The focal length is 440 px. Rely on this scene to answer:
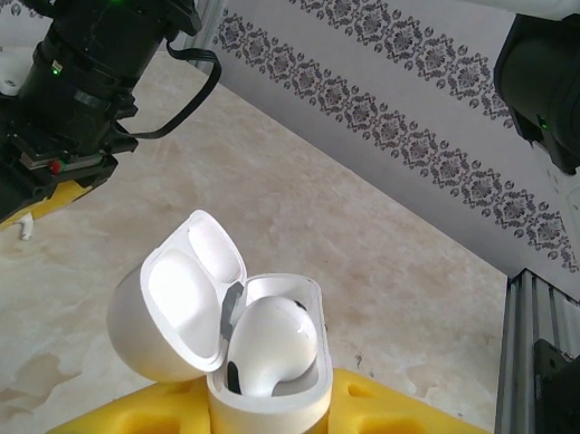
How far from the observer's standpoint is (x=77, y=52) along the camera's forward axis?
24.3cm

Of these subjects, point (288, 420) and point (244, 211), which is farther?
point (244, 211)

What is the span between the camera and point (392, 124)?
768 mm

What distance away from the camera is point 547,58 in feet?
0.85

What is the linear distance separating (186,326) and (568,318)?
0.73 m

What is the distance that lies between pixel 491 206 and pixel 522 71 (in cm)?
49.3

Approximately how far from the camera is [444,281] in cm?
57.2

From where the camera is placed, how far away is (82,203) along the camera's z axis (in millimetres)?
379

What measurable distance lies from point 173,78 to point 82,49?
1.684ft

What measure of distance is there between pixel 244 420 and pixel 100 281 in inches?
11.33

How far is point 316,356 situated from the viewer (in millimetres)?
78

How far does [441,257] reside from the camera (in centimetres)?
62.6

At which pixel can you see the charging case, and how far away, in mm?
(269, 420), 65 mm

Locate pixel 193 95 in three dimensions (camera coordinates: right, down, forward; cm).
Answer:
(-15.5, -19.6, 70.7)

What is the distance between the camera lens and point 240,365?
0.240ft

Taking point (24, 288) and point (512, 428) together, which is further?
point (512, 428)

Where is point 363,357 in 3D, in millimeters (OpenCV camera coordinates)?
(65, 124, 385)
